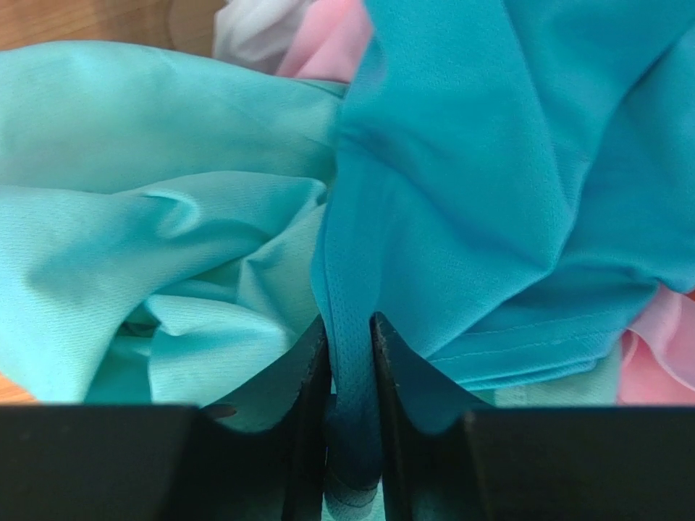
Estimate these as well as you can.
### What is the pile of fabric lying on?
The fabric is lying on a brown surface that looks like wood.

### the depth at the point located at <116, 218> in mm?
about 156mm

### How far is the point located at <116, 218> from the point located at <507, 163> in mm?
about 137mm

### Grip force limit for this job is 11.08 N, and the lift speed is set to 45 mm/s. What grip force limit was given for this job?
The grip force limit is 11.08 N.

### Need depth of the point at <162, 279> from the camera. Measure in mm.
about 157mm

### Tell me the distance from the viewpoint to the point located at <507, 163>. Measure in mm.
about 168mm

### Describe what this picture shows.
A dark two-fingered gripper is at a fold of teal-blue cloth, with mint-green, pink and white fabric around it on a wood-look surface.

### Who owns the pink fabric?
I can't tell from the photo who owns it.

